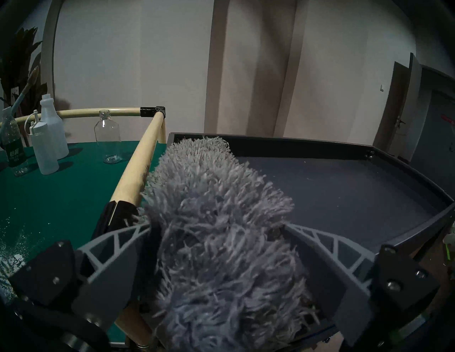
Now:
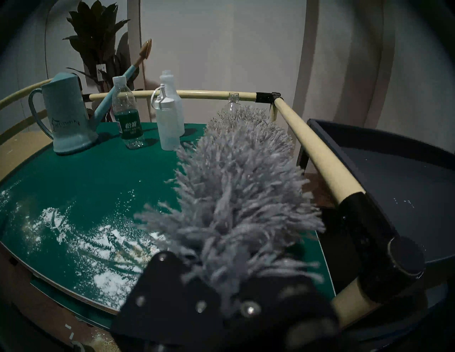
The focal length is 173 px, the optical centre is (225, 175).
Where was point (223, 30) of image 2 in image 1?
[132, 45]
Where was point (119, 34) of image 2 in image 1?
[33, 55]
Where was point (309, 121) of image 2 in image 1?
[172, 132]
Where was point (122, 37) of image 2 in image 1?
[35, 58]
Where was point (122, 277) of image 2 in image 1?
[2, 286]
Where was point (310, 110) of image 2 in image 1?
[223, 121]
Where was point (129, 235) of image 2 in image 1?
[3, 256]
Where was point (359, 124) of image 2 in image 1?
[270, 129]
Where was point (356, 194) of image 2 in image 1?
[111, 202]
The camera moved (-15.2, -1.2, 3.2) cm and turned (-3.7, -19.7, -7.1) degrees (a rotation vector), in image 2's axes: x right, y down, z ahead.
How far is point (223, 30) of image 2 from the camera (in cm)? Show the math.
Match in image 1: (132, 45)
Lens distortion: too large to triangulate
Depth ~ 121.2 cm
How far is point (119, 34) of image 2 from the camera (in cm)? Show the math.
Match in image 1: (33, 55)
Lens distortion: too large to triangulate
Depth ~ 110.3 cm
